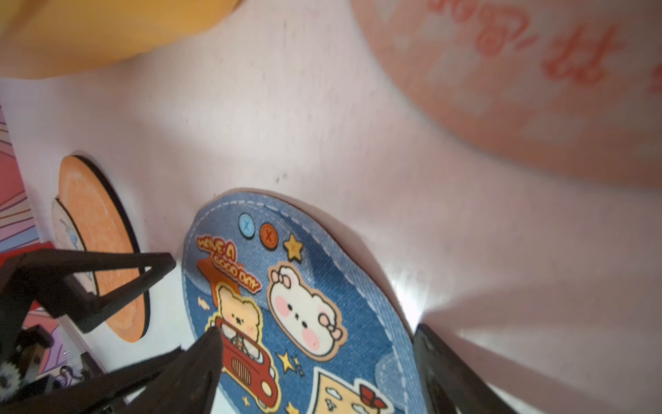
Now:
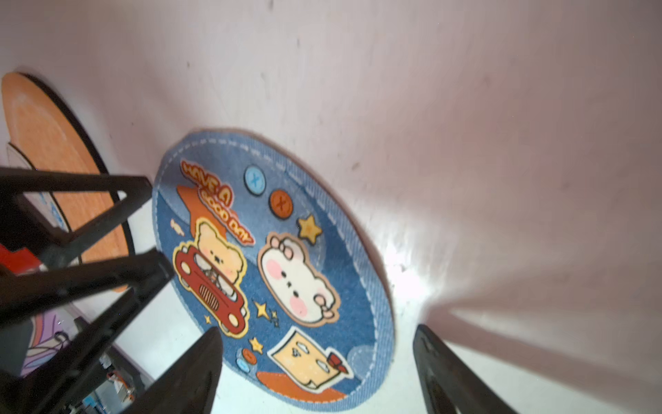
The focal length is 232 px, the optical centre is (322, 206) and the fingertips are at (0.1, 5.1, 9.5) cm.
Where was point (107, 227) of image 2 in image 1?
[133, 296]
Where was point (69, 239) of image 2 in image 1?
[101, 305]
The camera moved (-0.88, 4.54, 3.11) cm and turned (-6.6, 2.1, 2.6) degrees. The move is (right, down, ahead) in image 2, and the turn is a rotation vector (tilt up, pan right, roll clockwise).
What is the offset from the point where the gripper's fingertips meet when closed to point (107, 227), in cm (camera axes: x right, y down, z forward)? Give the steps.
Match in image 1: (133, 296)
Lens distortion: small, but non-square pixels can throw off triangulation
Depth: about 16.7 cm
Right of the camera = (x - centre x) * depth / focal length = (107 - 322) * 16.7 / 232 = -15.5 cm
Down from the camera = (y - centre y) * depth / focal length = (227 - 206) * 16.7 / 232 = 1.5 cm
Offset = (right, down, depth) - fingertips = (-15.5, 1.5, 16.7) - (0.1, 5.1, 9.5) = (-15.6, -3.6, 7.2) cm
Between the fingers? no
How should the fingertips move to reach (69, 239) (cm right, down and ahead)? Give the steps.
Match in image 1: (101, 305)
Lens distortion: small, but non-square pixels can throw off triangulation
Depth: about 15.6 cm
Right of the camera = (x - centre x) * depth / focal length = (69 - 322) * 15.6 / 232 = -17.0 cm
Down from the camera = (y - centre y) * depth / focal length = (239 - 206) * 15.6 / 232 = 2.2 cm
Offset = (right, down, depth) - fingertips = (-17.0, 2.2, 15.6) - (0.1, 5.1, 9.5) = (-17.1, -2.9, 6.1) cm
Between the fingers? no
